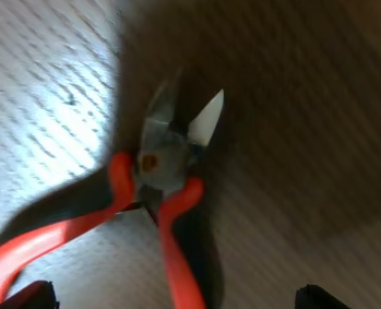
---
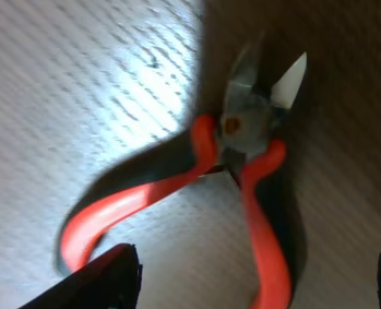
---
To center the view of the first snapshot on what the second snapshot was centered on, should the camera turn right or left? left
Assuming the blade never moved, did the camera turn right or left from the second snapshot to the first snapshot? right
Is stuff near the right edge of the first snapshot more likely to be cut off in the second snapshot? yes
